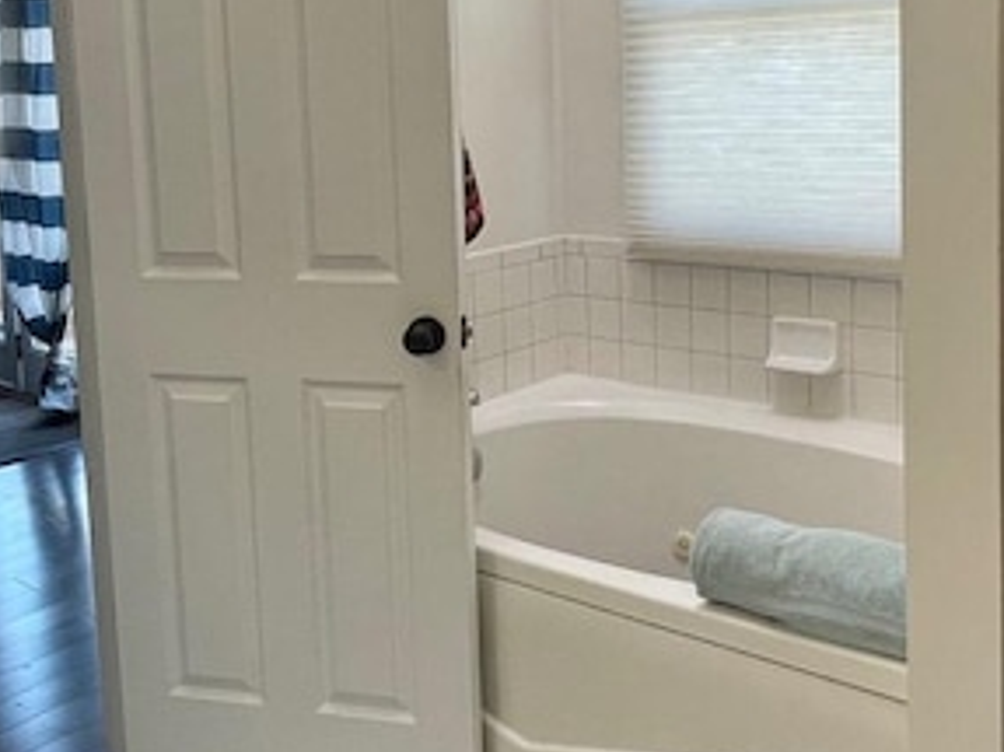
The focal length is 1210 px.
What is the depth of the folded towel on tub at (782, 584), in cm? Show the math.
Endpoints: (684, 553), (906, 604)
Physical size ≈ 33.4 cm
Apparent size = sqrt((906 - 684)^2 + (604 - 553)^2) = 228 px
Depth = focal length * physical size / apparent size = 1210 * 33.4 / 228 = 177.3 cm
